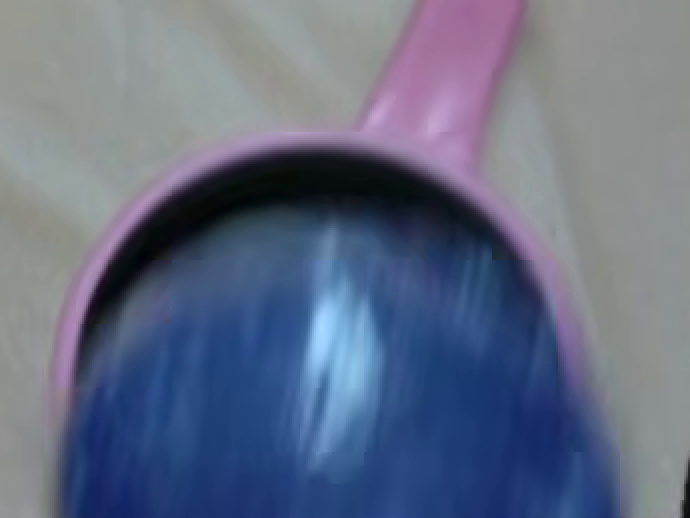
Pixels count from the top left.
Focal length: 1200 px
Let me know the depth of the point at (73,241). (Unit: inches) 9.4
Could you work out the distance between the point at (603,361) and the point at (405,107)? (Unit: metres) 0.066
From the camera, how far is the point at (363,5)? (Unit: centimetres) 25.0
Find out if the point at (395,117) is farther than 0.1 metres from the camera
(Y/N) Y
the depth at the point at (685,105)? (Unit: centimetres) 25.8
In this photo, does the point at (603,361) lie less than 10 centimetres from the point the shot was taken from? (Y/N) N
